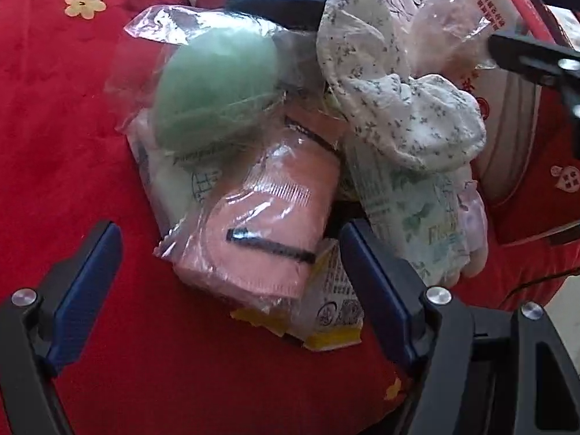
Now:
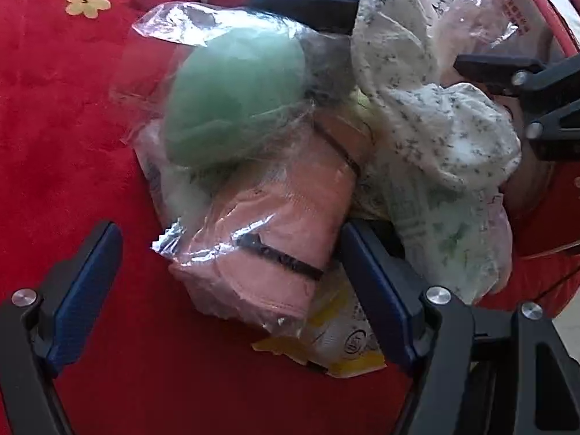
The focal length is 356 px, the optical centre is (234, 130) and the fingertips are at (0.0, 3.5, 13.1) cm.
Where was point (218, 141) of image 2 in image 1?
[199, 127]
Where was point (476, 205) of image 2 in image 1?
[441, 187]
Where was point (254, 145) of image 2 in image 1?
[231, 131]
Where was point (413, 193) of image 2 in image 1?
[378, 174]
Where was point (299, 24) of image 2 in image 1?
[272, 23]
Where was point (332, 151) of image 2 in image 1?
[310, 140]
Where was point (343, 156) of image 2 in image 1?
[322, 144]
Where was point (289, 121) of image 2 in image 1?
[262, 109]
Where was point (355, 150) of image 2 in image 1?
[333, 138]
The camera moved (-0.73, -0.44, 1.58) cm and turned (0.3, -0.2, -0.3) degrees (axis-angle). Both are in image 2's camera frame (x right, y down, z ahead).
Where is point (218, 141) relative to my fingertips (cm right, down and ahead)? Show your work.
In image 1: (199, 127)
Lens distortion: small
Corrected for the turn = (199, 127) rotated by (-0.3, 0.2, 0.3) degrees = (200, 129)
Shift in x = 200 - 218 = -18 px
Pixels from centre = 200 - 234 = -34 px
Depth = (focal length · move right - pixels from centre · move ahead) / shift = (356 · (-0.73) - (-34) · 1.58) / (-18) = (-259.88 - (-53.72)) / (-18) = -206.16 / (-18) = 11.5 cm
Right of the camera = (x - centre x) · depth / focal length = (218 - 234) · 11.5 / 356 = -0.5 cm
Down from the camera = (y - centre y) · depth / focal length = (141 - 130) · 11.5 / 356 = 0.4 cm
Offset = (right, down, depth) - fingertips = (-0.5, 0.4, 11.5) - (0.0, 3.5, 13.1) = (-0.5, -3.1, -1.6) cm
Between the fingers? no
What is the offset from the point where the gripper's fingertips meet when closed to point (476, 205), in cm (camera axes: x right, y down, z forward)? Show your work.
In image 1: (441, 187)
Lens distortion: too large to triangulate
Estimated depth ≈ 11.4 cm
Right of the camera ≈ 9.5 cm
Down from the camera ≈ 3.0 cm
Offset = (right, down, depth) - fingertips = (9.5, 3.0, 11.4) - (0.0, 3.5, 13.1) = (9.5, -0.5, -1.7) cm
Between the fingers? no
